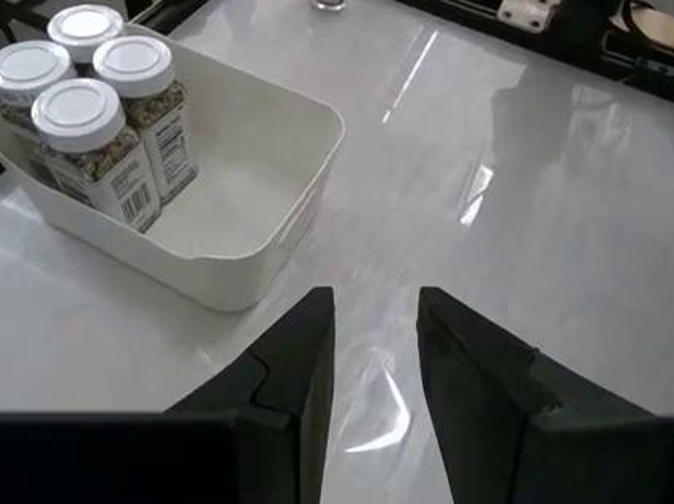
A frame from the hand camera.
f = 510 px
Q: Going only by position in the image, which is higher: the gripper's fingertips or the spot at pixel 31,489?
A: the gripper's fingertips
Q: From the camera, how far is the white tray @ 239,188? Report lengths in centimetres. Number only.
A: 38.3
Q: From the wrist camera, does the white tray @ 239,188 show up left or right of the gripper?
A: left
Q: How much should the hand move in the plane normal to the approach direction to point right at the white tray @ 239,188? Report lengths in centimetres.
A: 8.2 to the left / 5.1 down
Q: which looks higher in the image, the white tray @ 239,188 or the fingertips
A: the white tray @ 239,188
